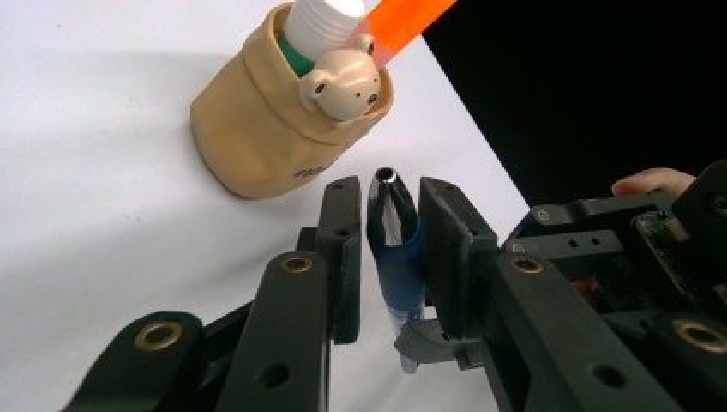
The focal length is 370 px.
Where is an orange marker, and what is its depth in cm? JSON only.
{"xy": [403, 21], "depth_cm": 17.8}
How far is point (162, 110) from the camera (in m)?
0.191
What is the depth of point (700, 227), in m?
0.136
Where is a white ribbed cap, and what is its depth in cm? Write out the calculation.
Location: (321, 21)
Edges: (283, 30), (354, 30)
Apparent size = 354 - 283 = 71 px
Physical size ≈ 3.0 cm
Distance = focal length · physical size / apparent size = 370 · 3.0 / 71 = 15.6 cm
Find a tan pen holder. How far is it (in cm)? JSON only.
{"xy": [266, 121], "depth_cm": 16.3}
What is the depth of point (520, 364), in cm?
6.9
